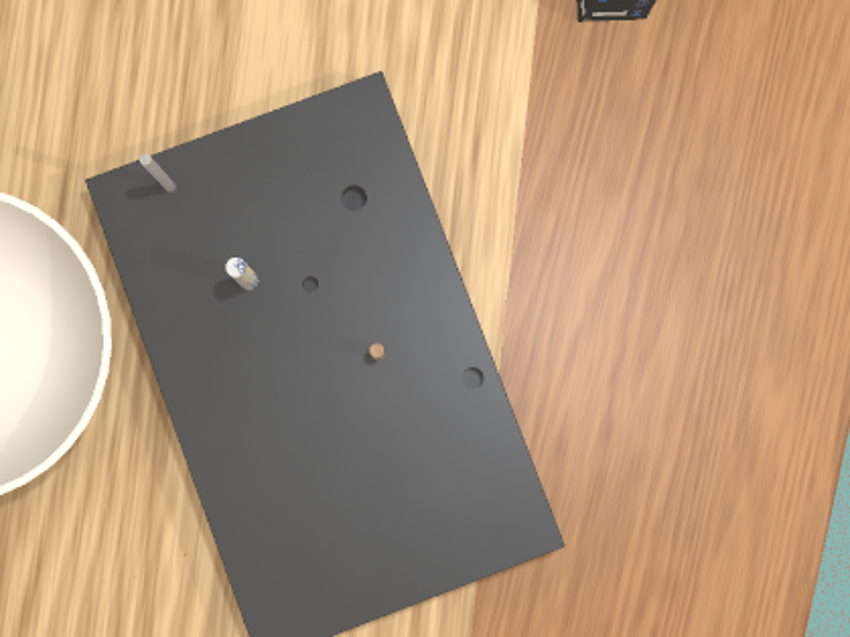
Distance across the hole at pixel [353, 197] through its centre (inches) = 0.4
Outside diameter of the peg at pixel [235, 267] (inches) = 0.3
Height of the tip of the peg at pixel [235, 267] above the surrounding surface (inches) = 1.2
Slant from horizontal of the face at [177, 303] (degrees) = 0
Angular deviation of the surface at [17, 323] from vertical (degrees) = 90
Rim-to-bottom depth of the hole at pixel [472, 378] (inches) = 0.2
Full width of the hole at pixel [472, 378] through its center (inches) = 0.3
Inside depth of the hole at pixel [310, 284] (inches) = 0.2
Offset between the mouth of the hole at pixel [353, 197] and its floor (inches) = 0.3
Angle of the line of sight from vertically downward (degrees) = 7
